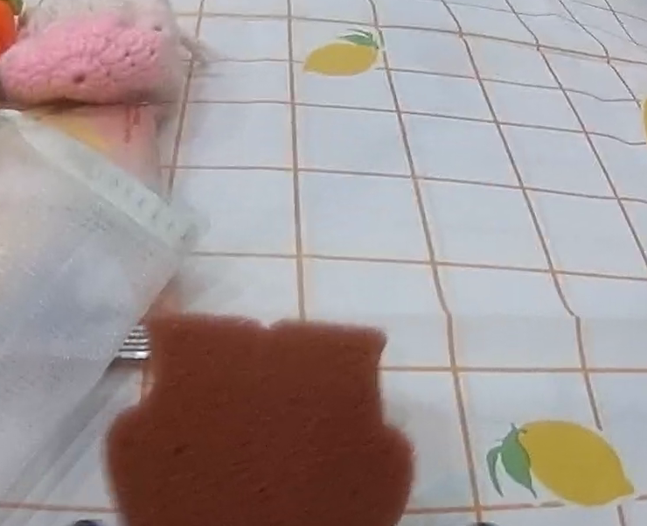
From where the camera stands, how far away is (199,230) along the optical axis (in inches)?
8.97

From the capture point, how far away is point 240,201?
0.240 metres

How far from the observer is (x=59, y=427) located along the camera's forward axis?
17.2 centimetres

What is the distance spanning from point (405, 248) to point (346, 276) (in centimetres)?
2.6

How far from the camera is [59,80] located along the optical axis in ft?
0.756

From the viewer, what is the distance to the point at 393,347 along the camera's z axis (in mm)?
205

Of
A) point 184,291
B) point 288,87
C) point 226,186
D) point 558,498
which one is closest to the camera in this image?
point 558,498

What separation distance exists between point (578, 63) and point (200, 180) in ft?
0.784

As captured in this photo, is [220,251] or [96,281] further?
[220,251]

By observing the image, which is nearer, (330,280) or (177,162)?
(330,280)

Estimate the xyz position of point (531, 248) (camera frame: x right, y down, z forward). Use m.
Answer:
(0.079, -0.007, 0.243)

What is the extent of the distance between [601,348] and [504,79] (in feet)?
0.547

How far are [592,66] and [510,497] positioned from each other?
27.9 cm

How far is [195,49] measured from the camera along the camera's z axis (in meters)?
0.310

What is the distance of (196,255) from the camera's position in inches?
8.70

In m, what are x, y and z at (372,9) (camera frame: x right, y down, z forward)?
(0.029, -0.148, 0.360)

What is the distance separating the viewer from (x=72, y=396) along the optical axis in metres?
0.178

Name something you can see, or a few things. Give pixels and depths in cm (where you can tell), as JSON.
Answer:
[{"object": "lemon-print mat", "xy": [561, 179], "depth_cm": 27.5}, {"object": "brown bear-shaped sponge", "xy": [255, 495]}]
